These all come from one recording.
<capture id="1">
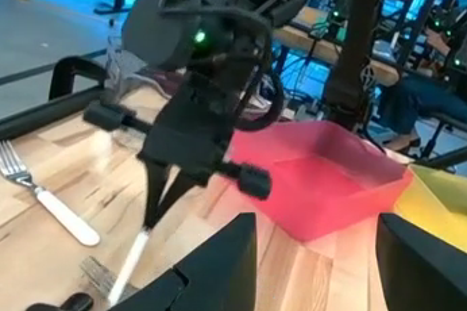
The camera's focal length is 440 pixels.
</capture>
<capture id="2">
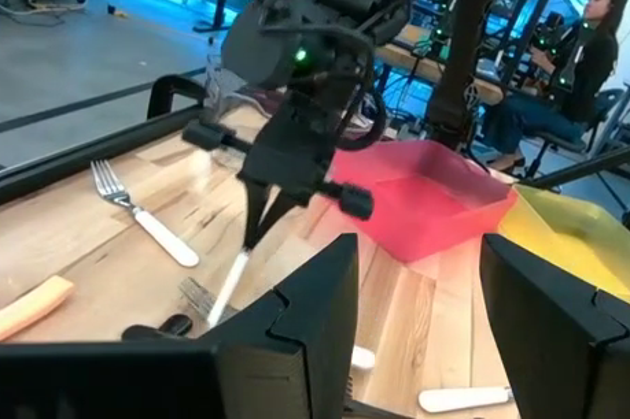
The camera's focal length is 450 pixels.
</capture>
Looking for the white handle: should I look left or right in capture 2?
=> Left
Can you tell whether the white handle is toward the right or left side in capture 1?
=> Left
